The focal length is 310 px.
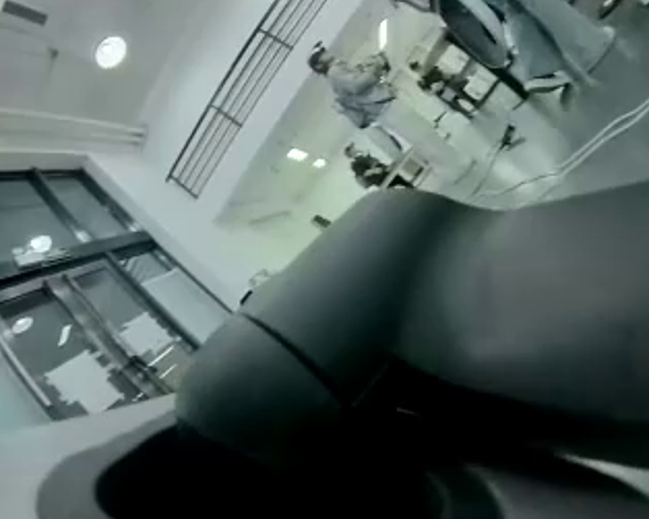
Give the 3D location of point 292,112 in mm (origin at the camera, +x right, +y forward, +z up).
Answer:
(-472, 4704, 2364)

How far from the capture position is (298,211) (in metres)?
7.002

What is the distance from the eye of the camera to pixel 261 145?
470.4 centimetres

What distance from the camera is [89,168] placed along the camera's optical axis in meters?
4.043

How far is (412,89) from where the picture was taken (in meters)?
5.259

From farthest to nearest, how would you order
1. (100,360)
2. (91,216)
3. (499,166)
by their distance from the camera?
(91,216) > (100,360) > (499,166)

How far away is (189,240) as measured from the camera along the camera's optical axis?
4.292 meters

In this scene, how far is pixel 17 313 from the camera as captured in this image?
2.038 meters

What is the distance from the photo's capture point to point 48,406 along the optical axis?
1.779 metres

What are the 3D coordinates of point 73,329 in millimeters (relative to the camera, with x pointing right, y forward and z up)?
(-2368, 2391, -716)

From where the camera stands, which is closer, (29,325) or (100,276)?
(29,325)

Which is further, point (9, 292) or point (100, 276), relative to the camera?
point (100, 276)

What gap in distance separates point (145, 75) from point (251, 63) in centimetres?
195.7

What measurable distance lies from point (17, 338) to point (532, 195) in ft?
11.879

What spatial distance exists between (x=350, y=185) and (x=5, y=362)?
252.19 inches

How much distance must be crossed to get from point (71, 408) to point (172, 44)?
566.5 cm

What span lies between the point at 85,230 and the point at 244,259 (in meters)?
2.439

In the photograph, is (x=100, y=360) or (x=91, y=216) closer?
(x=100, y=360)

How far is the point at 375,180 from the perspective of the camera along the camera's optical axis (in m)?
5.008

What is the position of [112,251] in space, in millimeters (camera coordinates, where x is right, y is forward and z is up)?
(-2666, 3403, 81)

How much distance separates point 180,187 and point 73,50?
2835 millimetres

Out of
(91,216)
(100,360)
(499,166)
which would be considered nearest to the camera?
(499,166)

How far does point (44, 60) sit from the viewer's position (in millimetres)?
2734
